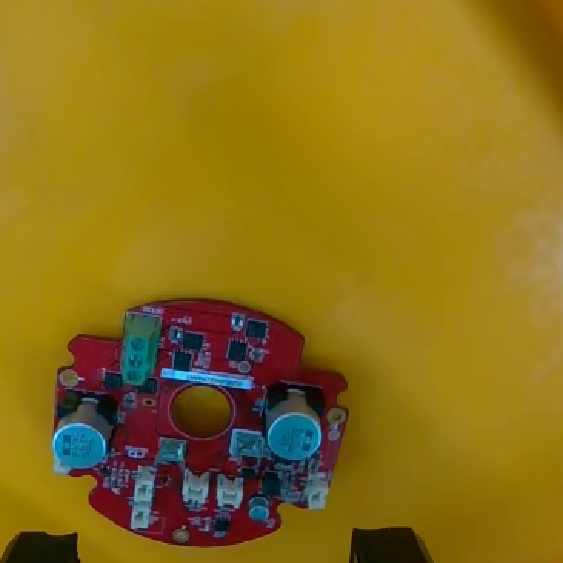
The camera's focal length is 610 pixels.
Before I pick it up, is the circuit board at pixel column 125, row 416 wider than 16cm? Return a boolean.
false
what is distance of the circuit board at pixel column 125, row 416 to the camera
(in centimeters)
Relative to the camera, the circuit board at pixel column 125, row 416 sits at a depth of 18.6cm.
